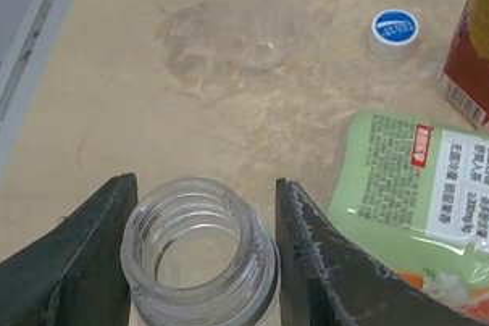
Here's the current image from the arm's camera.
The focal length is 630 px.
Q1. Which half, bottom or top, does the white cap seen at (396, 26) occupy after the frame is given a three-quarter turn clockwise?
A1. Top.

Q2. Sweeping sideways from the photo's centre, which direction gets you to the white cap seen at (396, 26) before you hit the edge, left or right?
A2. Right.

